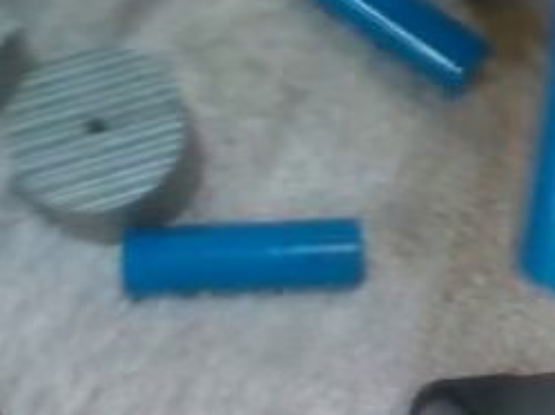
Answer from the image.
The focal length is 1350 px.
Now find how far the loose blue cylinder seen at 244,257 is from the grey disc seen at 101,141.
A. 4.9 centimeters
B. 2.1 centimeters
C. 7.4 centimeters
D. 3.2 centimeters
A.
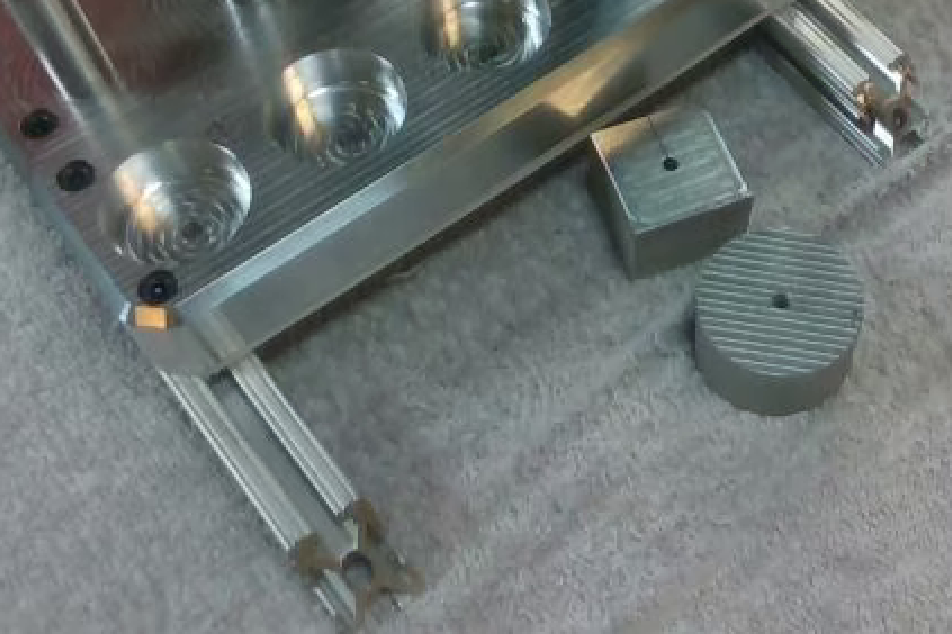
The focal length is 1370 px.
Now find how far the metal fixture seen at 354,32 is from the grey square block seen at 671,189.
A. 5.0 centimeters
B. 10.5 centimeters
B.
